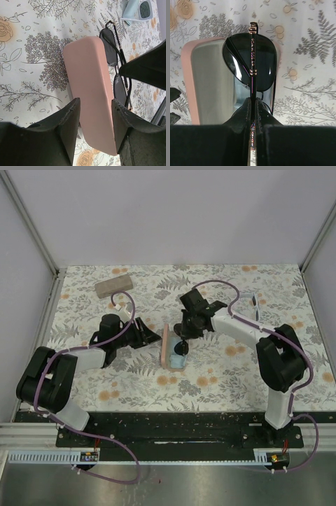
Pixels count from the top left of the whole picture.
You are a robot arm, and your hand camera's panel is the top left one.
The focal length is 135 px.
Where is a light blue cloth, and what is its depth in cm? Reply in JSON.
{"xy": [130, 8], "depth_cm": 38.5}
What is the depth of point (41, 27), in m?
0.19
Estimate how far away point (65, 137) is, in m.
0.09
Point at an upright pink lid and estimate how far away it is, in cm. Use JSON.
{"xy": [89, 80], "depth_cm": 17.1}
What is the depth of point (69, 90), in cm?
22.4
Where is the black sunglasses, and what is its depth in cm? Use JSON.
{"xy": [114, 58], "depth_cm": 21.2}
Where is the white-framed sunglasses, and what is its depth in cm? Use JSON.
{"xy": [142, 8], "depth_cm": 44.6}
